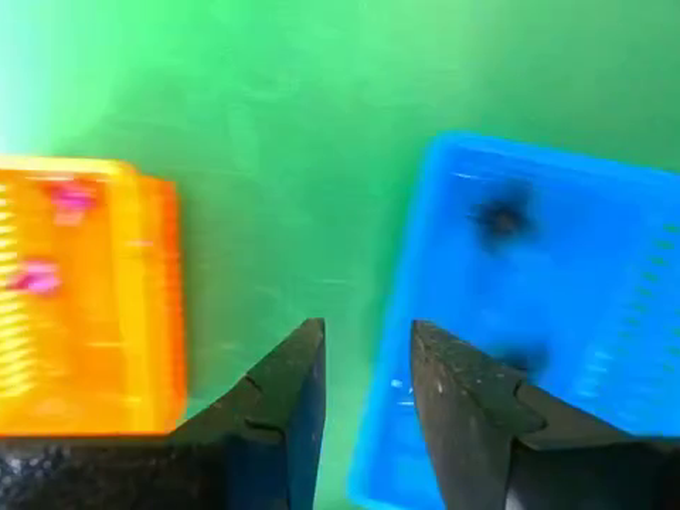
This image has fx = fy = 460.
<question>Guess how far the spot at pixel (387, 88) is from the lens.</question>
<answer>8 inches</answer>
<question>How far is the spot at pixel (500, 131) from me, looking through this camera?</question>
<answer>8 inches</answer>
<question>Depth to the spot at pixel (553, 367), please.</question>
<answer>9 inches</answer>
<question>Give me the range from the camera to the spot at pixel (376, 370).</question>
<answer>9 inches</answer>
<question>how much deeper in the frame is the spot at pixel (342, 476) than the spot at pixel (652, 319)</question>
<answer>2 inches</answer>
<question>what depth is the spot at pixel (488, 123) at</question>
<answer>8 inches</answer>
